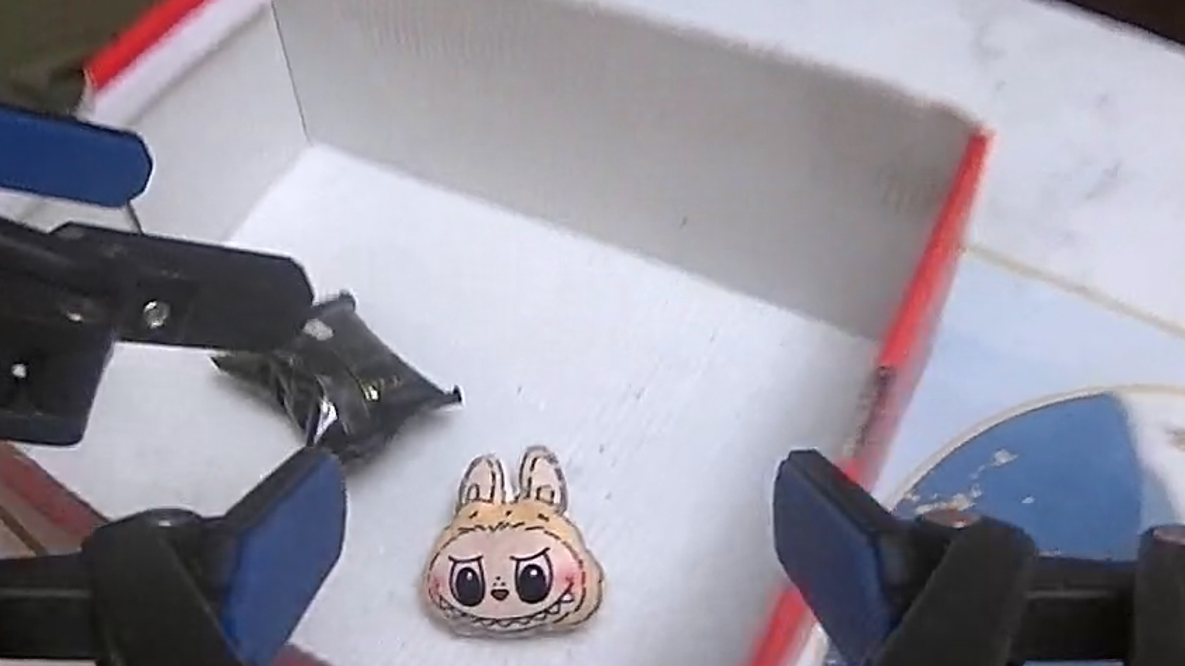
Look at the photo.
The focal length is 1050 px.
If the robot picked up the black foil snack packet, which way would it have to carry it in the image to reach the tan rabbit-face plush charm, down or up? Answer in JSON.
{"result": "down"}
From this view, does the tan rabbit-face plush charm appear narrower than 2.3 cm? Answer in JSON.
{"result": false}
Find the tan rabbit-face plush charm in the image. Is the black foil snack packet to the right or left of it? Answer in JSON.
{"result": "left"}
